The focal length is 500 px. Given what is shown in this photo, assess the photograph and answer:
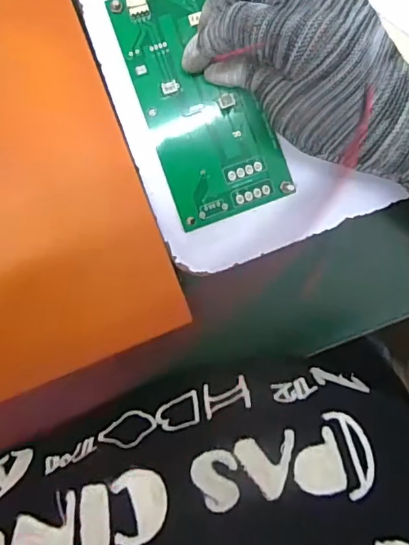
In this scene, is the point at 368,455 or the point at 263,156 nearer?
the point at 368,455

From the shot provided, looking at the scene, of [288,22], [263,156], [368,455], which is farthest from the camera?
[263,156]

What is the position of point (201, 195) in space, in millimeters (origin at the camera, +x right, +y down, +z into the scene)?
(-1, -45, 272)

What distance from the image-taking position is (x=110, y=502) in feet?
0.77

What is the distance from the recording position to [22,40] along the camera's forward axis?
0.813 feet

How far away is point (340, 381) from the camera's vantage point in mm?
256

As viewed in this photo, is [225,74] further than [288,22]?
Yes

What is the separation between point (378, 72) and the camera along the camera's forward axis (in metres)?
0.20

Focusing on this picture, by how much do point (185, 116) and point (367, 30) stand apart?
10.7 cm

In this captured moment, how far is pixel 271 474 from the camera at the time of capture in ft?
0.74

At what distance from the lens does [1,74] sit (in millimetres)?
251

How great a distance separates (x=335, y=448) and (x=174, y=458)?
0.07 metres

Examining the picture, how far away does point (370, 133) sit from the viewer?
8.50 inches

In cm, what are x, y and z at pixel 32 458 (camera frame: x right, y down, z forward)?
(-8.1, 7.9, 26.9)

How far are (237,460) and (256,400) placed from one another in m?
0.03

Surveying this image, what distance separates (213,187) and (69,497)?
0.15 metres

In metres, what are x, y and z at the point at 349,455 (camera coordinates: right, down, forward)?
(0.056, 0.065, 0.226)

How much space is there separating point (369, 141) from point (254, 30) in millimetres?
72

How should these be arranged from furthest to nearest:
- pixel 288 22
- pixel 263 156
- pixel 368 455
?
pixel 263 156, pixel 368 455, pixel 288 22

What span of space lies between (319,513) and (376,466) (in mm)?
29

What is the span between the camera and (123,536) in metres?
0.23

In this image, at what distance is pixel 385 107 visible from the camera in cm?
21.0
